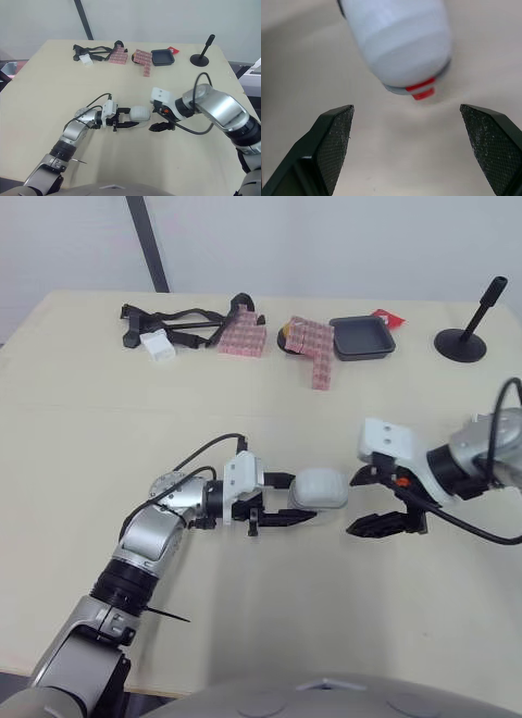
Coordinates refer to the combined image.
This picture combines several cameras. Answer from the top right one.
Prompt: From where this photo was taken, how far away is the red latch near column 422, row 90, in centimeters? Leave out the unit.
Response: 10.7

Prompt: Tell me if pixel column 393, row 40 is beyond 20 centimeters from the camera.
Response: No.

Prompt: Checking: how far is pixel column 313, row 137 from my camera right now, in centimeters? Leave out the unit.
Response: 6.2

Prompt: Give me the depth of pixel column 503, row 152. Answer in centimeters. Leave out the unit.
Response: 6.4

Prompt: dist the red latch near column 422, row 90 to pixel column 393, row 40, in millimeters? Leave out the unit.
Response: 39

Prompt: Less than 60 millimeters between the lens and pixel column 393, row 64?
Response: No.

